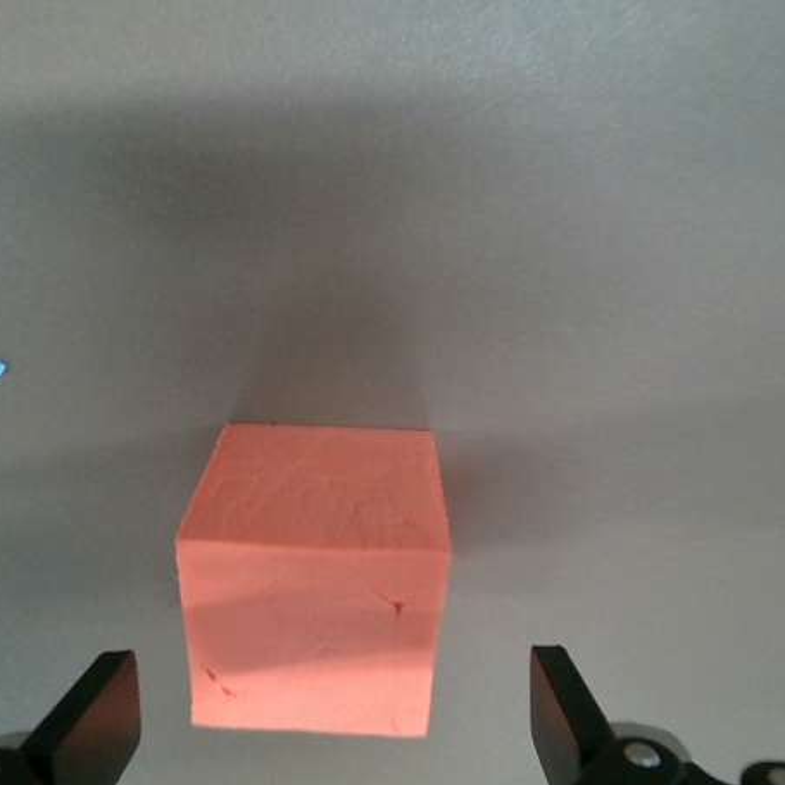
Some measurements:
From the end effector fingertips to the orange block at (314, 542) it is 0.033 m.
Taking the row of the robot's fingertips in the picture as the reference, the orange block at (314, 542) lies above it.
